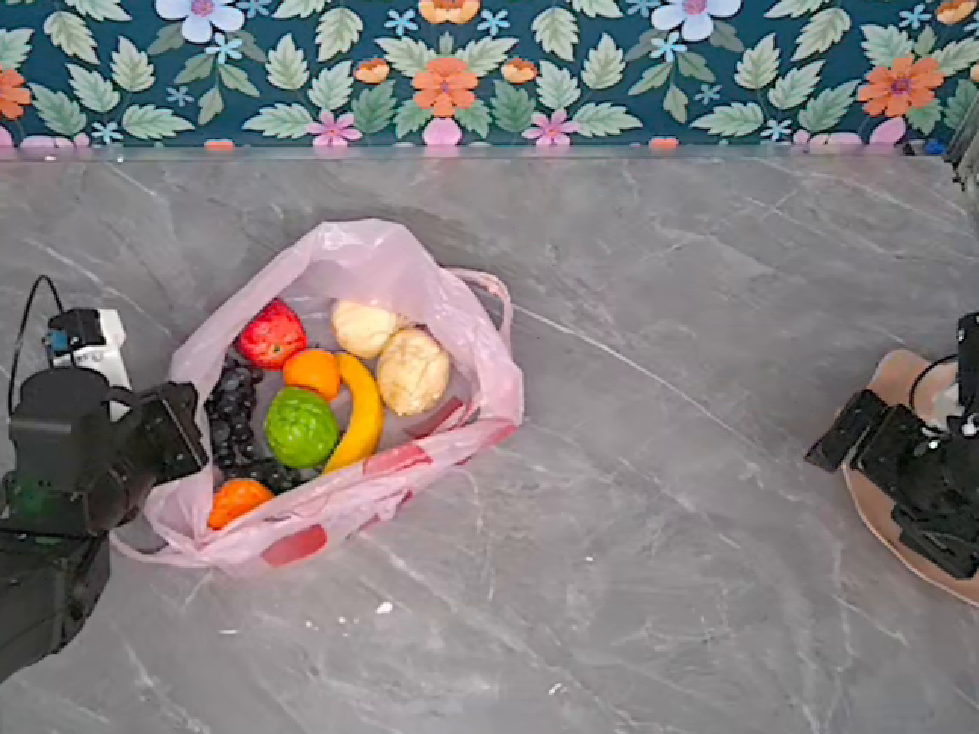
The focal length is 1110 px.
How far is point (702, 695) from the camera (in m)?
0.86
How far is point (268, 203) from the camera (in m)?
1.19
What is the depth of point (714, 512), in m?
0.97
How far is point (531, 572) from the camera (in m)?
0.93
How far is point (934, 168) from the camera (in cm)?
123.7
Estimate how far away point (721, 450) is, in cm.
101.5
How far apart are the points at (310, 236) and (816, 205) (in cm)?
57.5
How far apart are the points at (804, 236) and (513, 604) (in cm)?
51.8
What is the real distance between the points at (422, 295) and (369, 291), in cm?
7.5
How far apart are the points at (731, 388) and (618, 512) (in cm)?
18.4
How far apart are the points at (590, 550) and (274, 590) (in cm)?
27.0
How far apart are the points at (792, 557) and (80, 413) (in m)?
0.61
